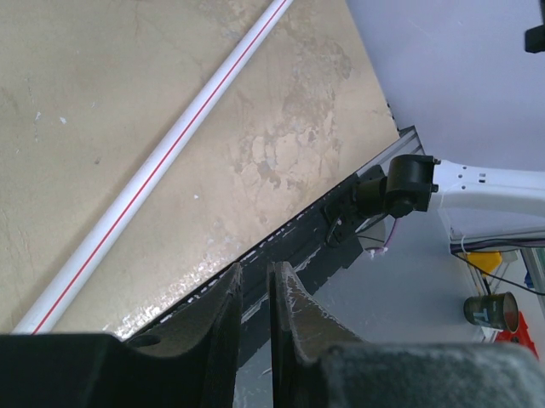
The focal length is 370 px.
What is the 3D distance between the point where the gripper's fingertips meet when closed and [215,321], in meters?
0.065

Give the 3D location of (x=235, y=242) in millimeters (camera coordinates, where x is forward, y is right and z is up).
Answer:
(484, -49, -51)

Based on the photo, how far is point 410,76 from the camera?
78.4cm

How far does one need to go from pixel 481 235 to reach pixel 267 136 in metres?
0.586

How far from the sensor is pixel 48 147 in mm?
364

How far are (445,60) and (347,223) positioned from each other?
40.7cm

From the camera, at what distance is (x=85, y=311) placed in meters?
0.360

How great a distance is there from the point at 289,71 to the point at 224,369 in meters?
0.584

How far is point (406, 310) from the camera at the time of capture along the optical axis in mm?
692

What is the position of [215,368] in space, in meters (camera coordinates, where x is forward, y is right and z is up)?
(0.073, -0.011, -0.033)

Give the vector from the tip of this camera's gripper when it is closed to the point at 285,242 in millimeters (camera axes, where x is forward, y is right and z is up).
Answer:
(386, 23, -30)

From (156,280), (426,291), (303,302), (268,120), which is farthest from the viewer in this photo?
(426,291)

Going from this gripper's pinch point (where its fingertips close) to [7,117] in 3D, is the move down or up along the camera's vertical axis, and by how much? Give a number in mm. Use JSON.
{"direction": "up", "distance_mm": 107}

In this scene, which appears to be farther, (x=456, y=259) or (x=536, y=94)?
(x=456, y=259)

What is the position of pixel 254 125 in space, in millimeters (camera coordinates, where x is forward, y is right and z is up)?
(538, -27, 115)

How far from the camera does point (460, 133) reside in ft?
2.517

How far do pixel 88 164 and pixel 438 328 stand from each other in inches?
28.38

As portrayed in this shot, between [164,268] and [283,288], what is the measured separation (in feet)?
1.102

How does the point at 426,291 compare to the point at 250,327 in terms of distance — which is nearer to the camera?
the point at 250,327

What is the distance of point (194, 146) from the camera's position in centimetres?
46.9

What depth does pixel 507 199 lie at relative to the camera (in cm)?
49.3

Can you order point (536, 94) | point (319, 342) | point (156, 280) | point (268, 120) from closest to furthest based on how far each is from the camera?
point (319, 342), point (156, 280), point (268, 120), point (536, 94)

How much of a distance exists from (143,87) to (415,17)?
57.8cm

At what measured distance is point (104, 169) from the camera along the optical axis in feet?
1.291

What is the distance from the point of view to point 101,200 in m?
0.387

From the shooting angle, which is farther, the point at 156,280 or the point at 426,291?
the point at 426,291

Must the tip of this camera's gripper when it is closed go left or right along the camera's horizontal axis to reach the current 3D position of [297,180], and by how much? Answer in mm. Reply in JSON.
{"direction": "right", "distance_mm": 43}
